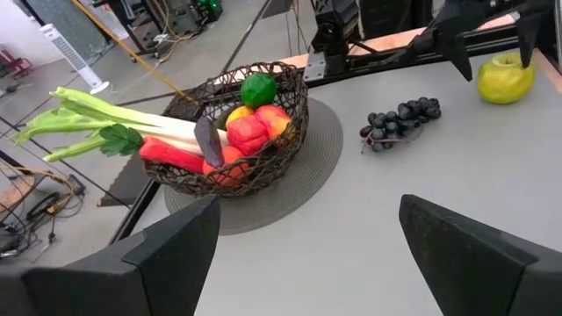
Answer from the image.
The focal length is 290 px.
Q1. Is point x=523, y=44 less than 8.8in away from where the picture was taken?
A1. No

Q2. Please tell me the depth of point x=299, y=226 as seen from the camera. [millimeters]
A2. 415

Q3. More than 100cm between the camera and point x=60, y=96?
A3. No

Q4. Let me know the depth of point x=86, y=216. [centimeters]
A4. 214.4

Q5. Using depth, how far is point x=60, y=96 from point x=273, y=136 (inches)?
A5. 13.7

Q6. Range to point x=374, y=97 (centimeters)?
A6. 55.3

